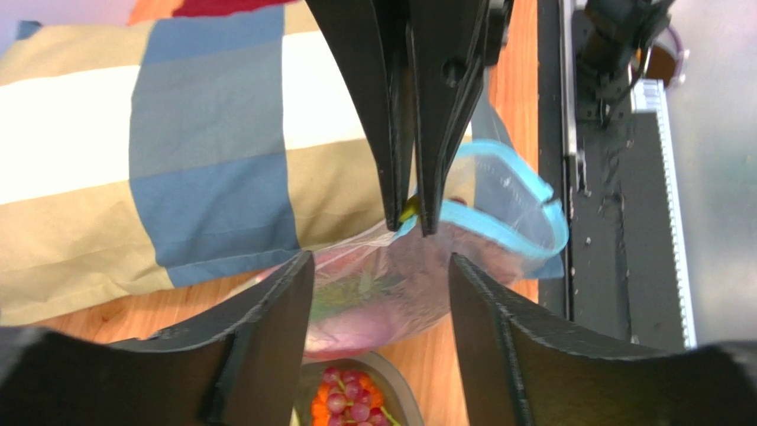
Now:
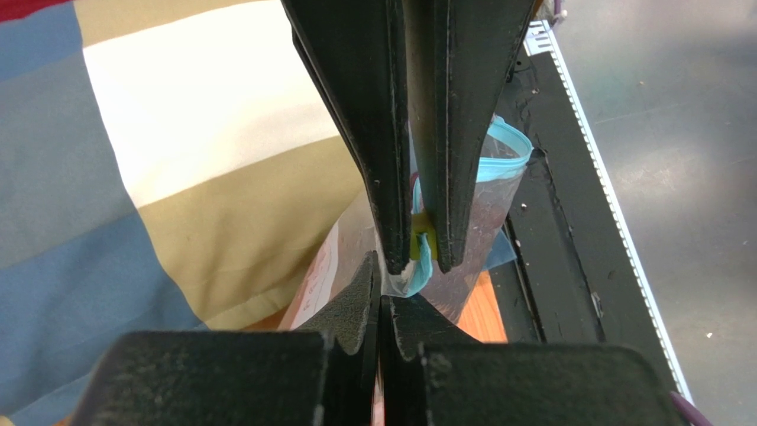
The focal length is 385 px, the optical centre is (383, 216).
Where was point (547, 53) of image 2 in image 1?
[654, 111]
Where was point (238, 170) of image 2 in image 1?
[359, 141]
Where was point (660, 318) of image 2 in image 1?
hidden
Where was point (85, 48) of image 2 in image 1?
[284, 36]
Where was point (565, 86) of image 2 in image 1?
[663, 144]
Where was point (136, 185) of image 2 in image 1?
[290, 134]
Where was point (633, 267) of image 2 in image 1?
[684, 326]
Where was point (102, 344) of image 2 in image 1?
[234, 238]
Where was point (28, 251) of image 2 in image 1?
[216, 159]
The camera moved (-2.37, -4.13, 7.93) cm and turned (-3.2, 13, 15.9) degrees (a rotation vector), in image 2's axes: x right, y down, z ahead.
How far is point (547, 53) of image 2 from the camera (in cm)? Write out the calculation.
Match in image 1: (654, 111)
Lens distortion: small
Corrected for the turn = (654, 111) rotated by (3.2, -13, -15.9) degrees = (508, 48)
Parallax in x = 508 - 547 = -39 px
Pixels from centre = 508 - 383 = 125 px
Depth = (focal length · move right - pixels from centre · move ahead) / parallax = (385 · (-2.37) - 125 · 7.93) / (-39) = (-912.45 - 991.25) / (-39) = -1903.7 / (-39) = 48.8 cm
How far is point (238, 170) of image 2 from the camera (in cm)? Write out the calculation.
Match in image 1: (359, 141)
Lens distortion: small
Corrected for the turn = (359, 141) rotated by (3.2, -13, -15.9) degrees = (244, 137)
Parallax in y = 137 - 170 = -33 px
Pixels from centre = 137 - 216 = -79 px
Depth = (focal length · move down - pixels from centre · move ahead) / parallax = (385 · (-4.13) - (-79) · 7.93) / (-33) = (-1590.05 - (-626.47)) / (-33) = -963.58 / (-33) = 29.2 cm
